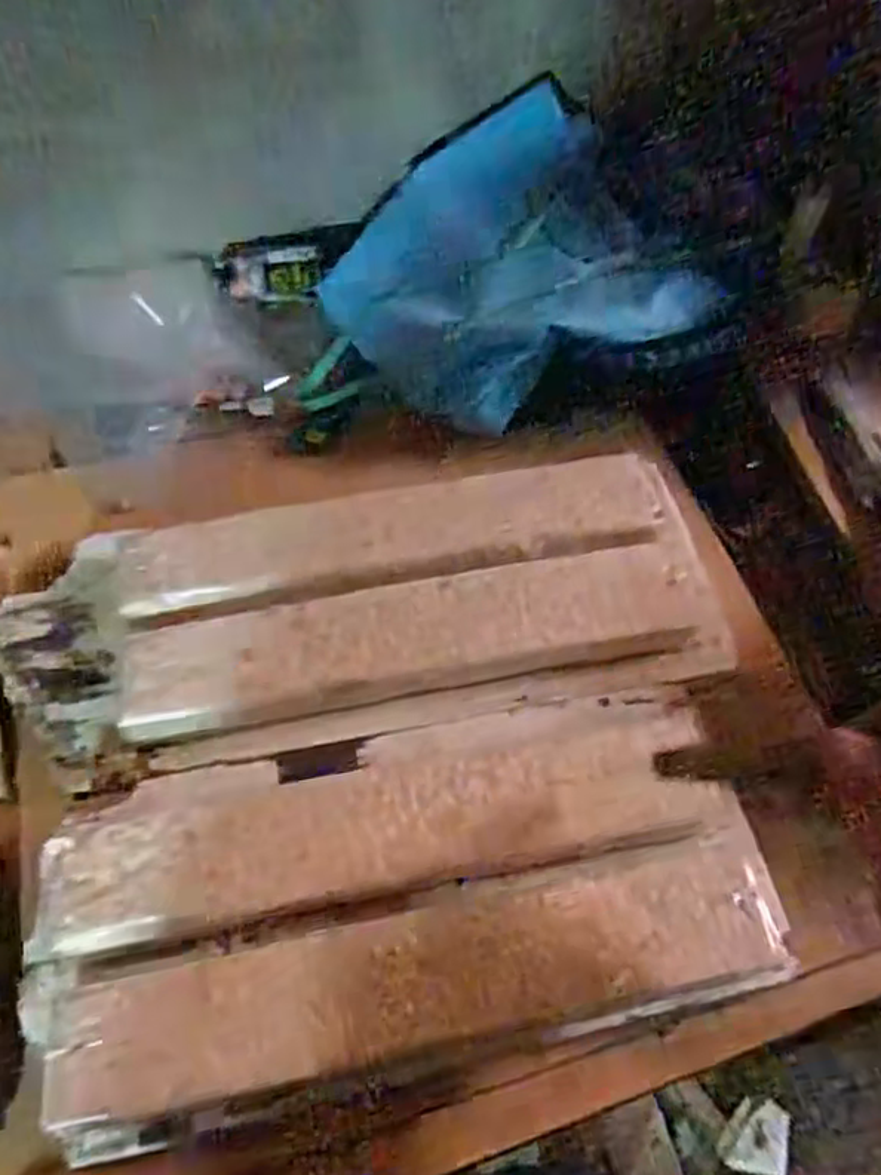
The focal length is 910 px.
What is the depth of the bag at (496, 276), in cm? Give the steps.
Opposite edges: (335, 331), (595, 126)
Actual span ≈ 26.3 cm
Apparent span = sqrt((595 - 335)^2 + (331 - 126)^2) = 331 px
Distance = focal length * actual span / apparent span = 910 * 26.3 / 331 = 72.3 cm
